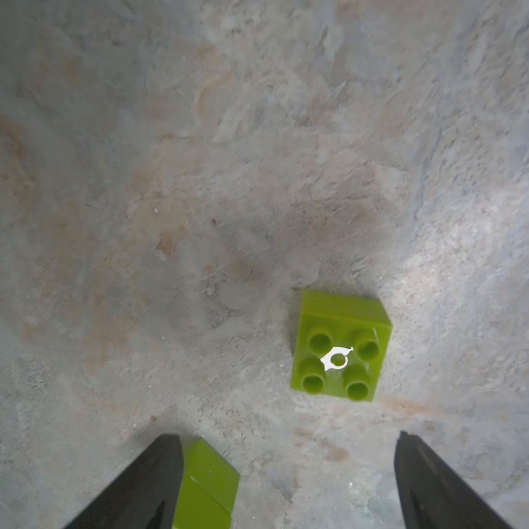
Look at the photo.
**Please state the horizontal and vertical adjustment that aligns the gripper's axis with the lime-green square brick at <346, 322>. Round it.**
2cm right and 3cm up

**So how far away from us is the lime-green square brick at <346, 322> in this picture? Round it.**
10cm

